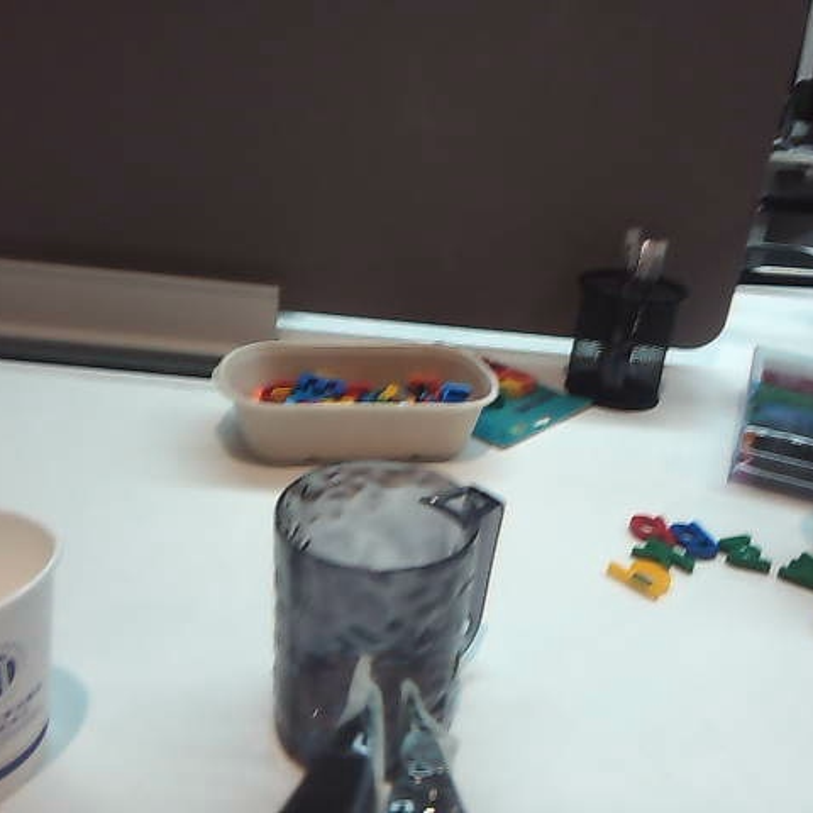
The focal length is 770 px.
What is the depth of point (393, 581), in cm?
25.3
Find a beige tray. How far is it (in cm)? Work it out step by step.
Position in the image: (282, 432)
Edges: (231, 401), (492, 401)
Size in the image = 492 - 231 = 261 px
Real size ~ 16.6 cm
Distance = focal length * real size / size in the image = 770 * 16.6 / 261 = 49.0 cm
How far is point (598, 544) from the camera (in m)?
0.45
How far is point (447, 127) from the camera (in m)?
0.65
